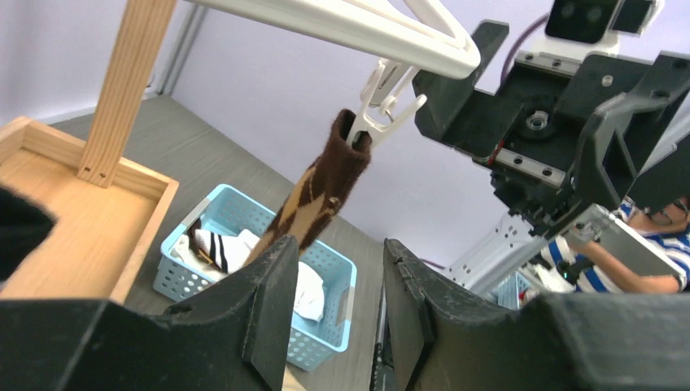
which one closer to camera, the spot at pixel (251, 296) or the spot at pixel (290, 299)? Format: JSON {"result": "spot at pixel (251, 296)"}
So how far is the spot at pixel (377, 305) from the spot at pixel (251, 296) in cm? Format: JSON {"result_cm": 72.5}
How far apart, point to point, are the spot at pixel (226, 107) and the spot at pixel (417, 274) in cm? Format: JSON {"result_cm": 90.7}
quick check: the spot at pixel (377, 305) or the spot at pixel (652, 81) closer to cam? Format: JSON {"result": "spot at pixel (652, 81)"}
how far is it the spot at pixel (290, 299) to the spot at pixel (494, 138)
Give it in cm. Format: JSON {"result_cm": 18.9}
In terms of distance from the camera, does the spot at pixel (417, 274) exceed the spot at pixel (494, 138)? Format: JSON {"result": false}
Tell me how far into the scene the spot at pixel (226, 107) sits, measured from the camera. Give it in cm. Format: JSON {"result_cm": 90.4}
